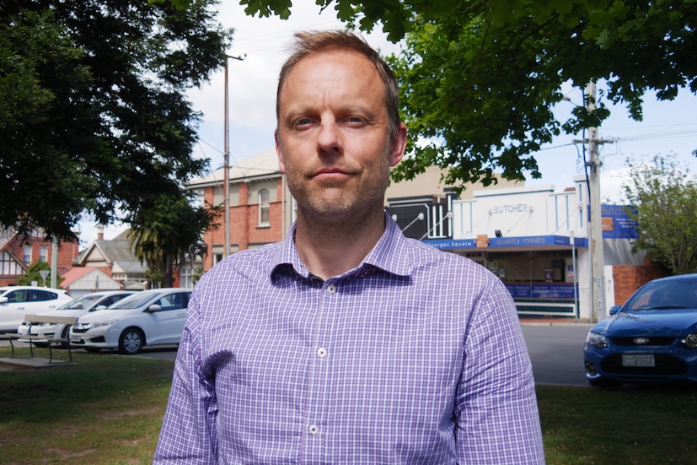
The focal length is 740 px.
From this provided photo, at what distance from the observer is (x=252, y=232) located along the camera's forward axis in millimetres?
40840

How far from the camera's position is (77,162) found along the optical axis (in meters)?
9.66

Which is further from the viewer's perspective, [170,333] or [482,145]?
[170,333]

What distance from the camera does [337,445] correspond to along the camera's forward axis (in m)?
1.76

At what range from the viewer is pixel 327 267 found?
206cm

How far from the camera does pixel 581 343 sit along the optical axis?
62.1ft

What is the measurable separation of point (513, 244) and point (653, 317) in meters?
20.9

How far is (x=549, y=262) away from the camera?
106 feet

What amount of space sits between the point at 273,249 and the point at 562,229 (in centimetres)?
3056

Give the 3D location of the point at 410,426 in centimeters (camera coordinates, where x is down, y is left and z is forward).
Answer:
(46, -15, 175)

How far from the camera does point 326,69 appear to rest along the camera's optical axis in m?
2.03

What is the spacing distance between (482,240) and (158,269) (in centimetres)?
2003

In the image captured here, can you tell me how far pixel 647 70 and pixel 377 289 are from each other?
6913 millimetres

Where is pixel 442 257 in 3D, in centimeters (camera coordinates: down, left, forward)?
(7, -25, 199)

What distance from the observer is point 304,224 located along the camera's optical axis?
6.83ft

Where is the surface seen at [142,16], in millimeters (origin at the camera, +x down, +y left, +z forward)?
(-3292, 3150, 11310)

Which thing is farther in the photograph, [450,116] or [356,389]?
[450,116]

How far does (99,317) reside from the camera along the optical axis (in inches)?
700

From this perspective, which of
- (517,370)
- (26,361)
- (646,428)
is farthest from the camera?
(26,361)

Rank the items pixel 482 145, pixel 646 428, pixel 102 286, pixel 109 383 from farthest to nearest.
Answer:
pixel 102 286
pixel 109 383
pixel 482 145
pixel 646 428

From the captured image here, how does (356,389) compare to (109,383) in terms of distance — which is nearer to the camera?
(356,389)

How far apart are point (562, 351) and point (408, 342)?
621 inches

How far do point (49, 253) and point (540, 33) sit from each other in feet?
212
